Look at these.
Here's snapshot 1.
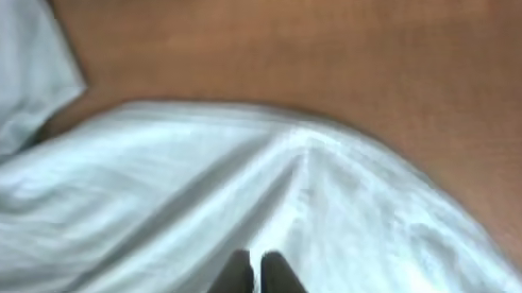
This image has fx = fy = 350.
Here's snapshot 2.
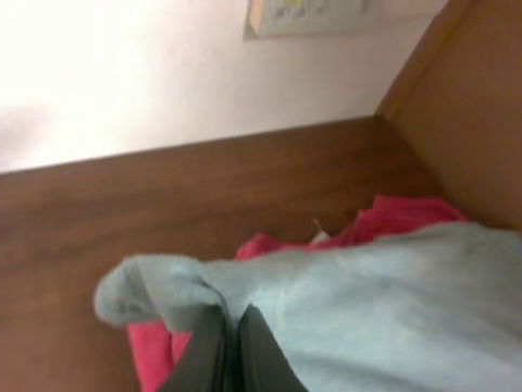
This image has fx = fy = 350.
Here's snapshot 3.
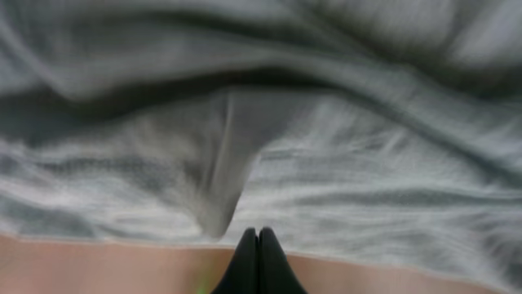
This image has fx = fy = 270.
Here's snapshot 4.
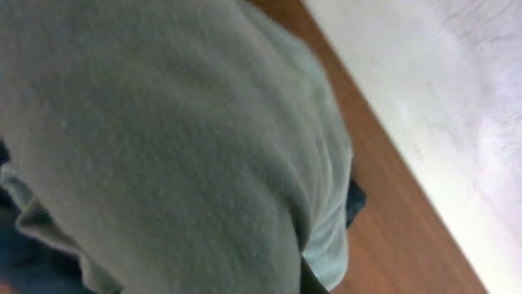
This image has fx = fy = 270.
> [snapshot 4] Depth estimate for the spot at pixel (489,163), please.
24.3 centimeters.
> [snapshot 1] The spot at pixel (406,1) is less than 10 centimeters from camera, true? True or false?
False.
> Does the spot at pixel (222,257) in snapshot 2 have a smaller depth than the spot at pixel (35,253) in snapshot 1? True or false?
False.
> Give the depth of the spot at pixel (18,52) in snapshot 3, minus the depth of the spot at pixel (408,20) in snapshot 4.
-13.7 centimeters.
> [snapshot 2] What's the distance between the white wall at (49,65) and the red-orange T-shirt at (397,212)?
35.8 centimeters.
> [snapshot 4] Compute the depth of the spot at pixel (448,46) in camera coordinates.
20.2 centimeters.
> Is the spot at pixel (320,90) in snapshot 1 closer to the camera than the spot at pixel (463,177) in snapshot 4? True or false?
True.
